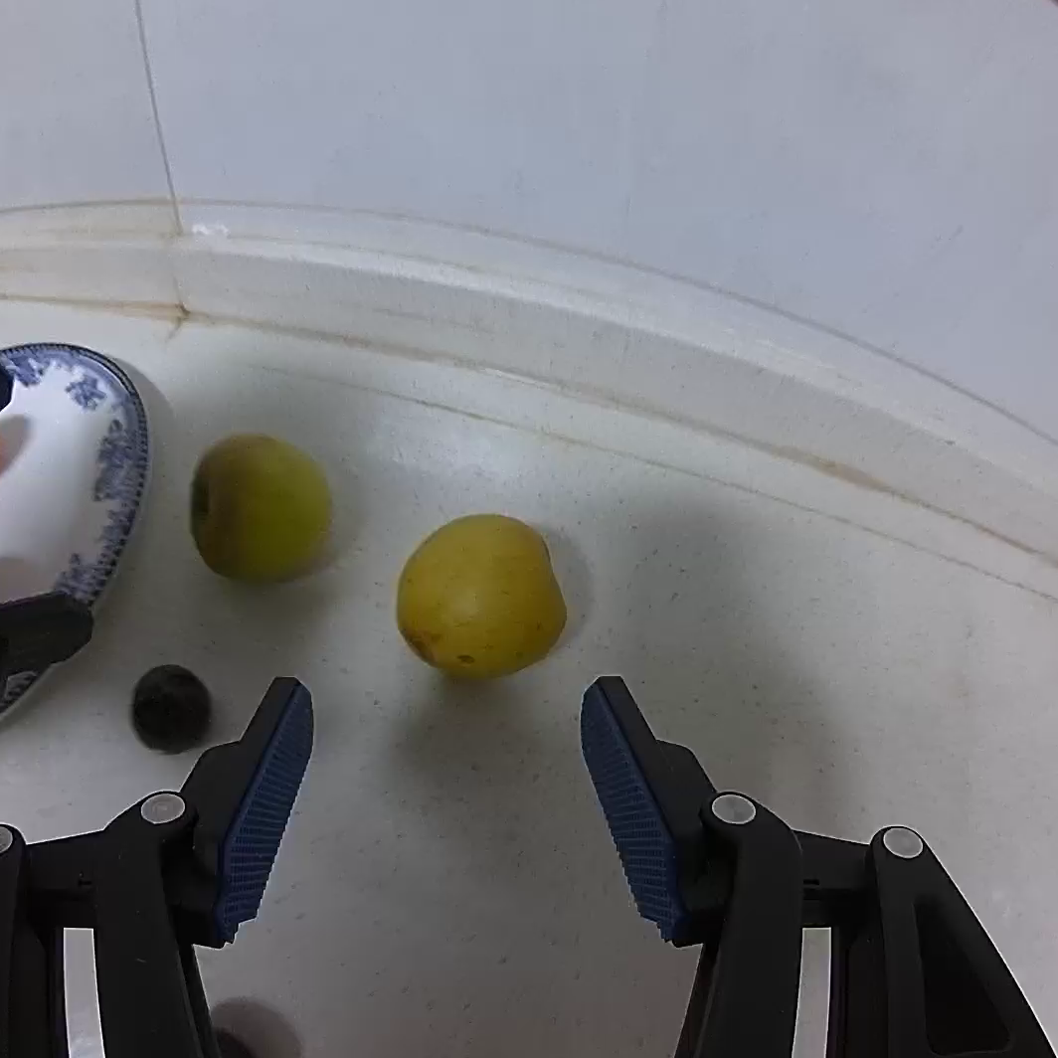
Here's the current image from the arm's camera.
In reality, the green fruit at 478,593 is 5 cm wide.
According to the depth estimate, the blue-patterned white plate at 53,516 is 21 cm from the camera.
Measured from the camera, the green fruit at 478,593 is 16 cm away.
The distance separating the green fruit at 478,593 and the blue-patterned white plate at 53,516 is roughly 17 cm.
